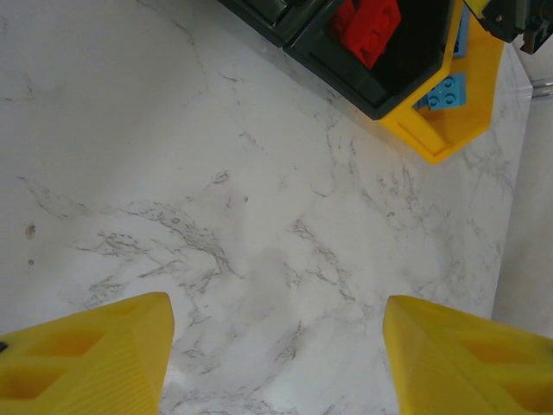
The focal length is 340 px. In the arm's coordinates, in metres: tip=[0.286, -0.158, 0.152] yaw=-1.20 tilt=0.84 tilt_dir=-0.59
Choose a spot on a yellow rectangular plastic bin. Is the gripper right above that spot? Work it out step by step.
Yellow rectangular plastic bin: pixel (435, 133)
Going straight down, the gripper lands at: (120, 241)
Gap right in the picture ≈ 0.292 m
Gap up in the picture ≈ 0.085 m
Picture right, in the arm's axes = (cos(yaw), sin(yaw)) = (cos(-1.20), sin(-1.20)) = (0.362, -0.932)
Picture up, in the arm's axes = (-sin(yaw), cos(yaw)) = (0.932, 0.362)
Move = gap right · picture right + gap up · picture up = 0.292 · (0.362, -0.932) + 0.085 · (0.932, 0.362) = (0.185, -0.241) m
Target = tip + move = (0.286, -0.158) + (0.185, -0.241) = (0.471, -0.399) m
Distance to move = √(0.185² + (-0.241)²) = 0.304 m
Lined up (within 0.02 m)? 0.304 ≥ 0.02, so no
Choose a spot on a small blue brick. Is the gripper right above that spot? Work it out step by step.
Small blue brick: pixel (448, 94)
Going straight down, the gripper lands at: (120, 241)
Gap right in the picture ≈ 0.293 m
Gap up in the picture ≈ 0.122 m
Picture right, in the arm's axes = (cos(yaw), sin(yaw)) = (cos(-1.20), sin(-1.20)) = (0.362, -0.932)
Picture up, in the arm's axes = (-sin(yaw), cos(yaw)) = (0.932, 0.362)
Move = gap right · picture right + gap up · picture up = 0.293 · (0.362, -0.932) + 0.122 · (0.932, 0.362) = (0.220, -0.229) m
Target = tip + move = (0.286, -0.158) + (0.220, -0.229) = (0.506, -0.387) m
Distance to move = √(0.220² + (-0.229)²) = 0.318 m
Lined up (within 0.02 m)? 0.318 ≥ 0.02, so no
